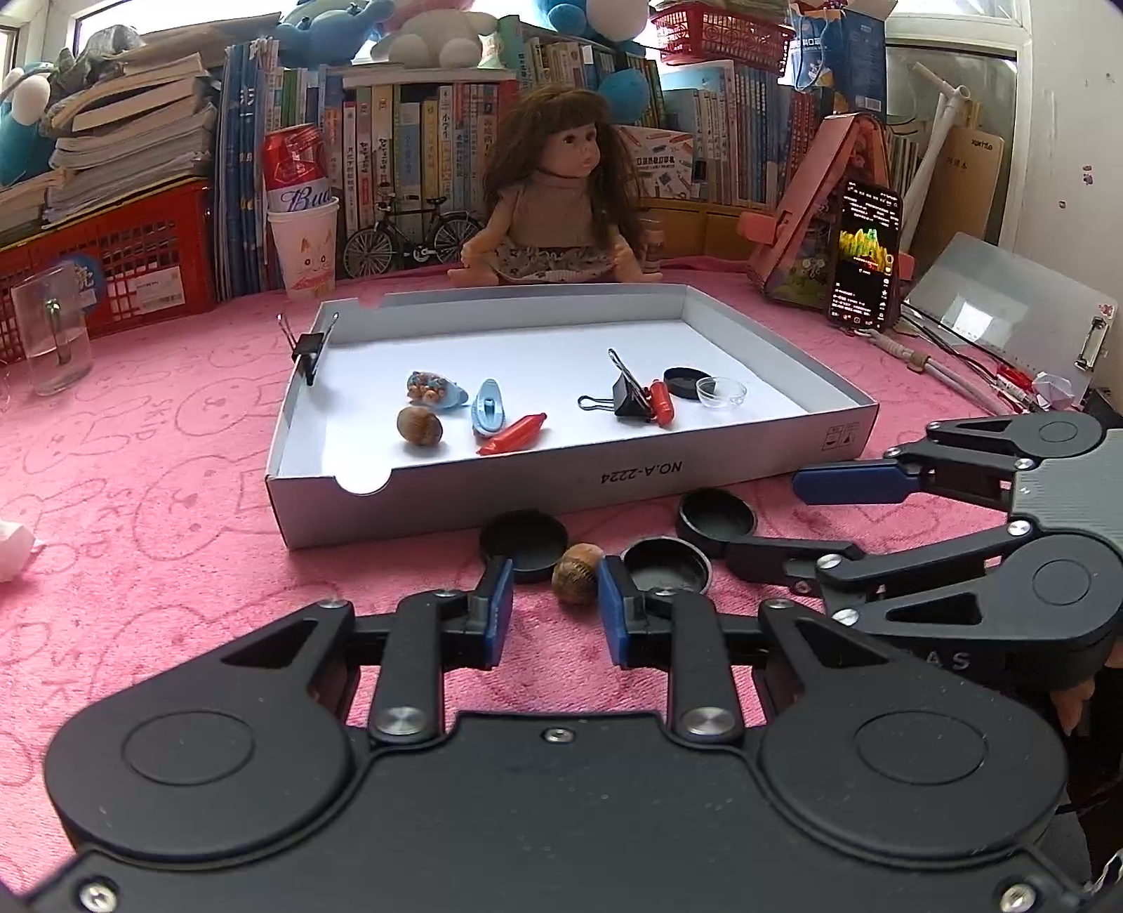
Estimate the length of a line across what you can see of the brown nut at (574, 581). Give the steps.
Actual size ≈ 2.2 cm
Edge pixels: (570, 605), (582, 543)
Size in the image = √((582 − 570)² + (605 − 543)²) = 63 px
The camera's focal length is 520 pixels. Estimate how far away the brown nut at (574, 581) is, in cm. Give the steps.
Depth = focal length × actual size / size in the image = 520 × 2.2 / 63 = 18.2 cm
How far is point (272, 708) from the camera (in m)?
0.056
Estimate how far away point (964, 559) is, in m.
0.112
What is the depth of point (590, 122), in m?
0.469
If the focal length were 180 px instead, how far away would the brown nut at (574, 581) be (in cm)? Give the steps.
Depth = focal length × actual size / size in the image = 180 × 2.2 / 63 = 6.3 cm
